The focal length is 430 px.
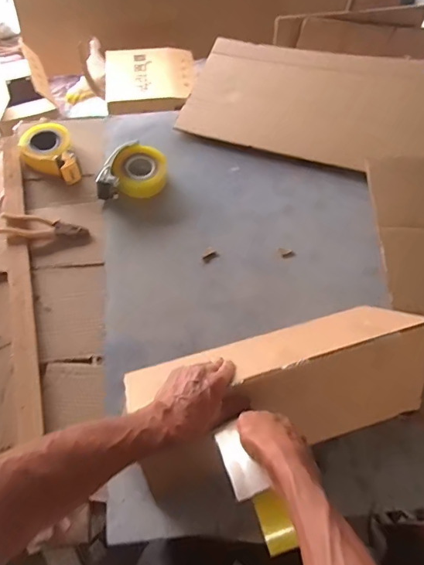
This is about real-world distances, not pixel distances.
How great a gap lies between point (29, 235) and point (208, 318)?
420 millimetres

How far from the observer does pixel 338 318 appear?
0.816 meters

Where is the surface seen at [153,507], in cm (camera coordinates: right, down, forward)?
(-9.5, 34.7, 73.1)

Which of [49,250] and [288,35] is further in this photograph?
[288,35]

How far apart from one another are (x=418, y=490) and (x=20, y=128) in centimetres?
110.9

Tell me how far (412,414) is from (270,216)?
0.488 meters

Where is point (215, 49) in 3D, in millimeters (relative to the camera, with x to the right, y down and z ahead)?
(13, -706, 1227)

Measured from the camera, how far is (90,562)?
1.298 meters

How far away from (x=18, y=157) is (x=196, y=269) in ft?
1.662

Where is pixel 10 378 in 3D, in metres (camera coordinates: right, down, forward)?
(-0.363, 0.169, 0.781)

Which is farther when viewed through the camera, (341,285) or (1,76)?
(1,76)

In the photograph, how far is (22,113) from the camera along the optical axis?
1.642 metres

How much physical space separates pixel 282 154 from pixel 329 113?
7.49 inches

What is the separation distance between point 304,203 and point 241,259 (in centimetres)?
23.4

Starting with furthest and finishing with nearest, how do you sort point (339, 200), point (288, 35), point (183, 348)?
point (288, 35)
point (339, 200)
point (183, 348)

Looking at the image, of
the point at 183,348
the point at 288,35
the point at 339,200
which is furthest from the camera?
the point at 288,35

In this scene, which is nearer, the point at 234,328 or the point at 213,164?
the point at 234,328

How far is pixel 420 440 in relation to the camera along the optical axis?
2.606 feet

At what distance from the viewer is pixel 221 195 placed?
3.398ft

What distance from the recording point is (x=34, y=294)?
85.2 centimetres

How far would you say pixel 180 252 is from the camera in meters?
0.921

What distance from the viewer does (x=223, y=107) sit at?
3.539 ft

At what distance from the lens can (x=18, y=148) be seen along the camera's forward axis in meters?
0.971
